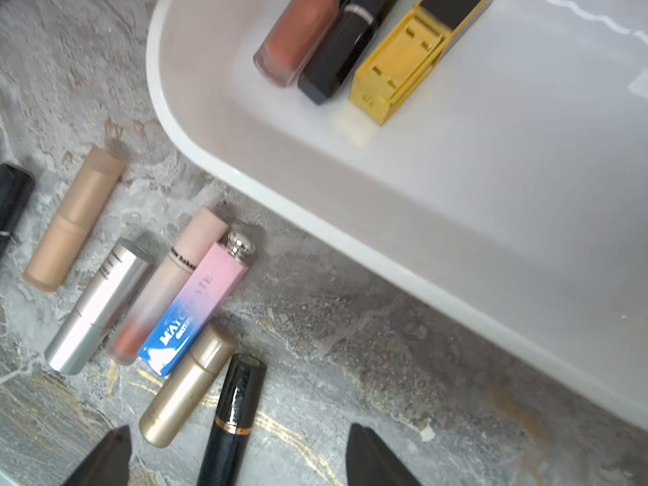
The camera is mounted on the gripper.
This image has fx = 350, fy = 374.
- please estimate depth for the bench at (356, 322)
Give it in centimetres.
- 18.7 cm
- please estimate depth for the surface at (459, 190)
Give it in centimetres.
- 19.5 cm
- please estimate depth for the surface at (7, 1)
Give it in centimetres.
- 19.6 cm
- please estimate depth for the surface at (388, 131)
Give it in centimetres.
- 19.6 cm
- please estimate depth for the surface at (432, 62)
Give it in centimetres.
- 18.6 cm
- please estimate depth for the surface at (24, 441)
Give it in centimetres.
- 17.4 cm
